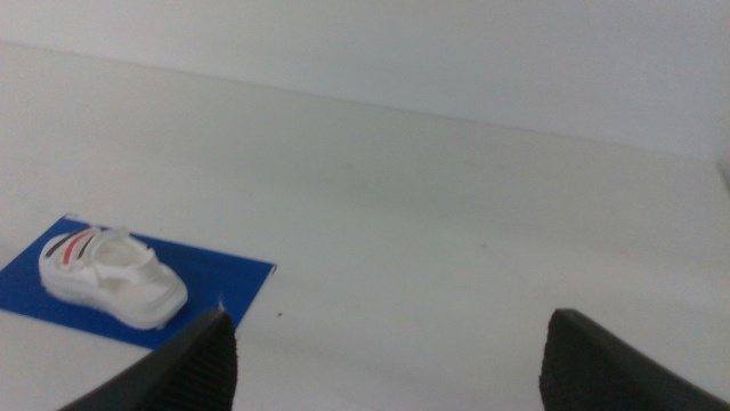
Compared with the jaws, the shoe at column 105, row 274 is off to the left.
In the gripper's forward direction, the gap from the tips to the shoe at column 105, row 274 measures 8.3 in.
